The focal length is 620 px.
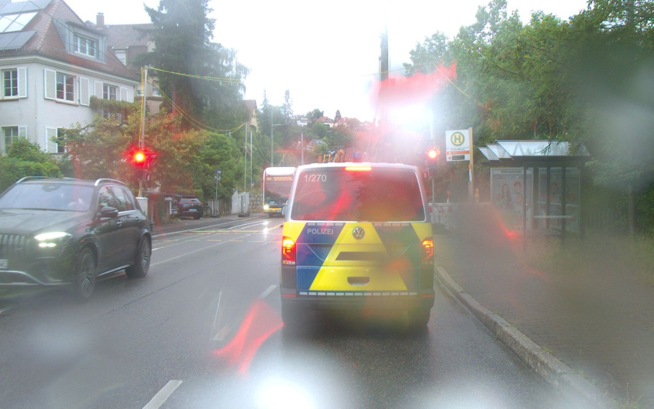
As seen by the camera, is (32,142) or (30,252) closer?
(30,252)

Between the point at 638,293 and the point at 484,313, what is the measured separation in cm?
301

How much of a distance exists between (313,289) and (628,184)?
50.1ft

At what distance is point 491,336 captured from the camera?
690 cm

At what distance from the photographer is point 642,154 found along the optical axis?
19025mm

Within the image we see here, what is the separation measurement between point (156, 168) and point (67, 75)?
470 inches

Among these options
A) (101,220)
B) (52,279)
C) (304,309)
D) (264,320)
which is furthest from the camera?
(101,220)

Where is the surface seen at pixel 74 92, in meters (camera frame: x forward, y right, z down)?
(36.80, -14.82, -6.26)

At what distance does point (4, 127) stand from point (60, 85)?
16.7 feet

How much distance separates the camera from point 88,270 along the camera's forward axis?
8988 mm

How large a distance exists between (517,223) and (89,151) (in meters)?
19.9

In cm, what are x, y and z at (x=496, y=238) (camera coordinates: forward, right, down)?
(2081, 573, 110)

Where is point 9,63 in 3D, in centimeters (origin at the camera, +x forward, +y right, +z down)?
(3417, -1725, -732)

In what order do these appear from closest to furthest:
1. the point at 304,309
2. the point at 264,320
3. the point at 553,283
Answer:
the point at 304,309 → the point at 264,320 → the point at 553,283

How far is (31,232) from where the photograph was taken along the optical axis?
8.85 m

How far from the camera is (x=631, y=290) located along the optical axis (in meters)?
9.66

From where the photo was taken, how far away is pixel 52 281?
351 inches

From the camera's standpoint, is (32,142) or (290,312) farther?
(32,142)

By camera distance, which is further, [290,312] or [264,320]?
[264,320]

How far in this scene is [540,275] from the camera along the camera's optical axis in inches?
461

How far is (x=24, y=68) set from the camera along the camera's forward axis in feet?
112

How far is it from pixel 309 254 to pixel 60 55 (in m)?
33.1

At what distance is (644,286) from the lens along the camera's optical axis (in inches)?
391
